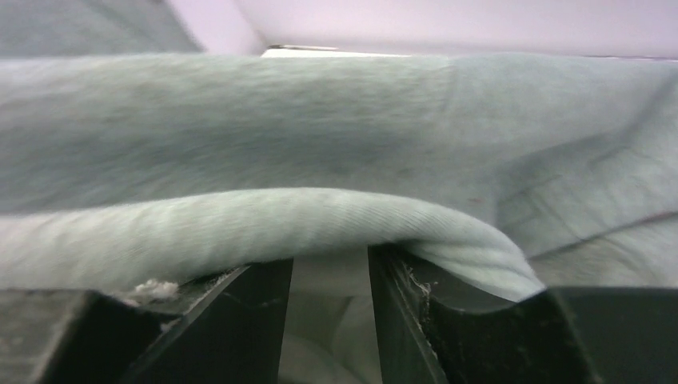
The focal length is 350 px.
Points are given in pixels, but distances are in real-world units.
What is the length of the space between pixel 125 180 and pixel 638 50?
49.3 cm

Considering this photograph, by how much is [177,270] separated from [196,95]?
6.9 centimetres

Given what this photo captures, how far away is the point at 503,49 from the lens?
467 mm

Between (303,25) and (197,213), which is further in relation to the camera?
(303,25)

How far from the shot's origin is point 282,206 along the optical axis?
95 mm

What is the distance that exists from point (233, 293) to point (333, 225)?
31 millimetres

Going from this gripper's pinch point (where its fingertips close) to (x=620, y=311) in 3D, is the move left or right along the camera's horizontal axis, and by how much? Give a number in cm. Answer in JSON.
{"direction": "right", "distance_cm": 3.0}

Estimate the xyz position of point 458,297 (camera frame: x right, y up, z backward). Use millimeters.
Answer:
(25, -21, -70)

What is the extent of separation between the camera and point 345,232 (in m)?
0.094

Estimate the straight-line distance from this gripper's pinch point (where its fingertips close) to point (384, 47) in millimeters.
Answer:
531

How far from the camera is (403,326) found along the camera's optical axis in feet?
0.247

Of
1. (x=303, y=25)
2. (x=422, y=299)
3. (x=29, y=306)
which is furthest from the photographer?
(x=303, y=25)

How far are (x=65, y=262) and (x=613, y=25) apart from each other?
49.4cm

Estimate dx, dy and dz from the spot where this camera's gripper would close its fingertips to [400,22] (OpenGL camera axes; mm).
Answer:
(101, 278, -381)

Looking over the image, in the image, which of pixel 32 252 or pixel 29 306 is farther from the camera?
pixel 32 252

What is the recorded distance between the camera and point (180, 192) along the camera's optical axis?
0.453 feet

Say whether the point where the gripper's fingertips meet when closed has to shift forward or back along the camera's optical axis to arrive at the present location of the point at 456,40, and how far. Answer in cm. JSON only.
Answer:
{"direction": "forward", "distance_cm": 35.0}

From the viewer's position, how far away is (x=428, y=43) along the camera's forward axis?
1.751ft

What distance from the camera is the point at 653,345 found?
1.21 inches

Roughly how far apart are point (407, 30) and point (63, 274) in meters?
0.557

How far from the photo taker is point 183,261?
86mm

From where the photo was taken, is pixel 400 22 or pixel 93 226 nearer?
pixel 93 226

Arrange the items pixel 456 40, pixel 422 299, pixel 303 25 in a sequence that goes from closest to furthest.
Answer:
pixel 422 299
pixel 456 40
pixel 303 25

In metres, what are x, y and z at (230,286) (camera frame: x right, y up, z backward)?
(-0.024, -0.022, -0.080)

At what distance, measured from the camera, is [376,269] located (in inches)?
4.44

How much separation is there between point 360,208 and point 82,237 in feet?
0.238

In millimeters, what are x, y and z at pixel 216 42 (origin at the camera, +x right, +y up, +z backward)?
(-242, 301, -695)
